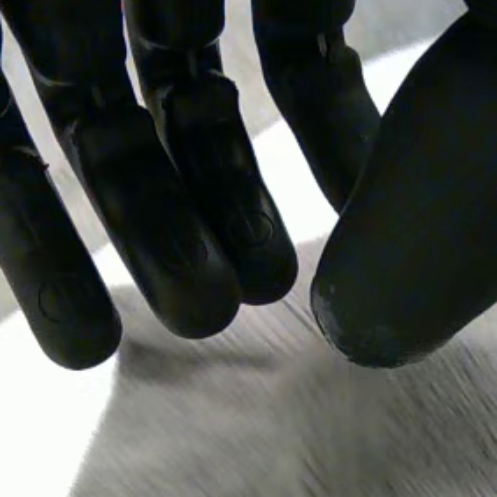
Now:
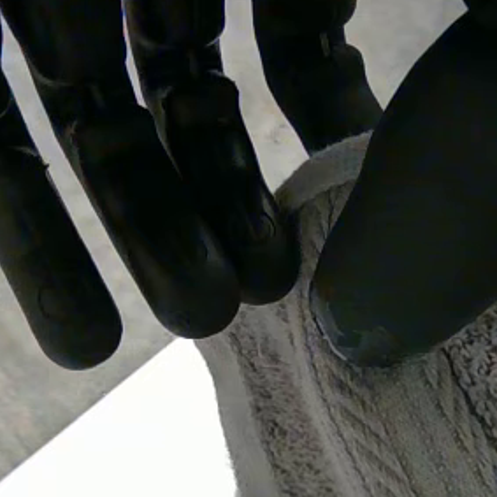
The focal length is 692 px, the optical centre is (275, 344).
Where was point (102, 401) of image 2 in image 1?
[1, 329]
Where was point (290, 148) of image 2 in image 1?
hidden
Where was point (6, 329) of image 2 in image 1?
out of view
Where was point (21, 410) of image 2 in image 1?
out of view
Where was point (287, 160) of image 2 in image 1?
hidden
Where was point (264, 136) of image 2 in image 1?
hidden
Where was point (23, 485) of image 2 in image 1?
out of view
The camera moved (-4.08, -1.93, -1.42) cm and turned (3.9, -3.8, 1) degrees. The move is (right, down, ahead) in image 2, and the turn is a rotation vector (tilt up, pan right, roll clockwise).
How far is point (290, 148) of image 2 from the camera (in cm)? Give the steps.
In image 1: hidden, so can't triangulate
Estimated depth ≈ 76.5 cm
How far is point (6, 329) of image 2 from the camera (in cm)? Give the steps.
In image 1: out of view, so can't triangulate
Estimated depth ≈ 57.2 cm
